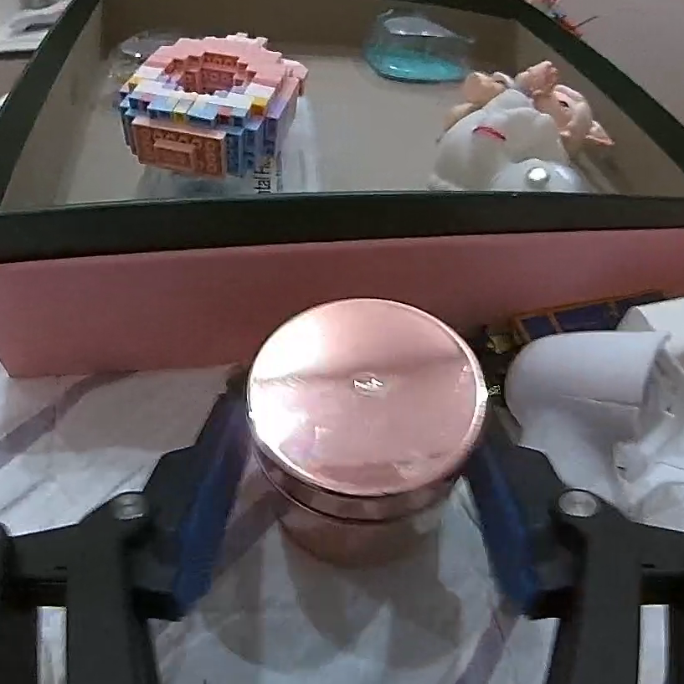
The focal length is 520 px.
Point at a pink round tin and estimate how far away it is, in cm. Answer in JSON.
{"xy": [367, 396], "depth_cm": 9.5}
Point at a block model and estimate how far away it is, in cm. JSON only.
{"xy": [208, 105], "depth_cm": 13.1}
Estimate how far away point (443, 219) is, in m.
0.127
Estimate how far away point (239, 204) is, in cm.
10.9
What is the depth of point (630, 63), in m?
1.361
